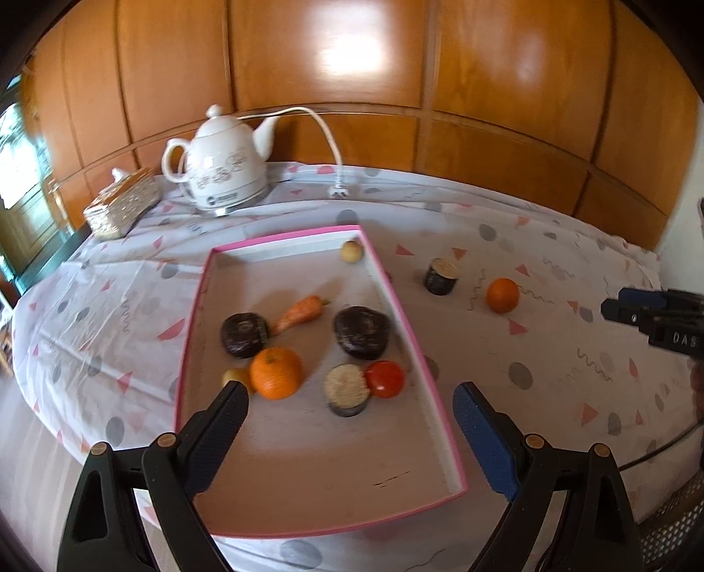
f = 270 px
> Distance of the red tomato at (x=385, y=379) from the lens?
7.6 inches
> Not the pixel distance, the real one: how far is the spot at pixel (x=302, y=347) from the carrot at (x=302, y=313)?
1.2 inches
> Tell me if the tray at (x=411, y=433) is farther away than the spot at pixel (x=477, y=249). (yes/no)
no
